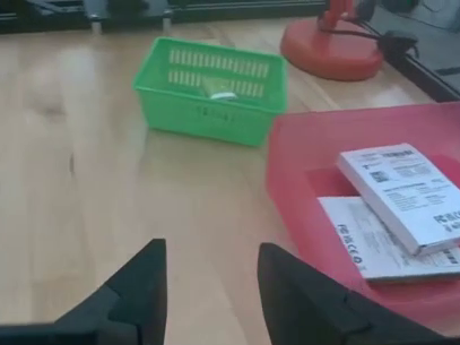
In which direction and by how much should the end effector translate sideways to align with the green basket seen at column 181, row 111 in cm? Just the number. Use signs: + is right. -1.9
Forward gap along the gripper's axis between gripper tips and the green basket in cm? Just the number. 28.5
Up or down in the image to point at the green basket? up
